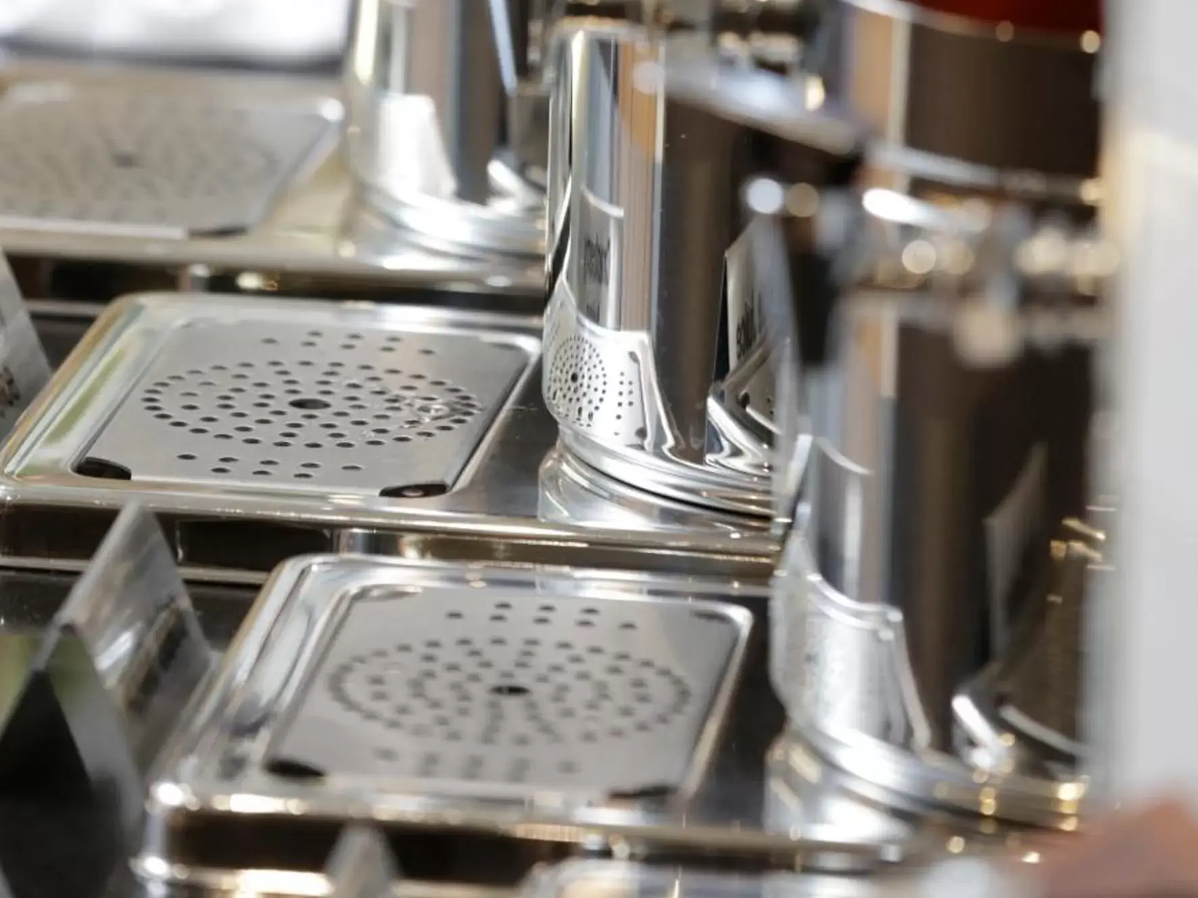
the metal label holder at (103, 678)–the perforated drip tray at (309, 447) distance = 0.19 m
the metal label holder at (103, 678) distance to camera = 1.27 m
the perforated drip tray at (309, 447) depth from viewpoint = 1.45 m
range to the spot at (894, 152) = 1.19 m
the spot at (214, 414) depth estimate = 1.48 m
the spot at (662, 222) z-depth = 1.38 m
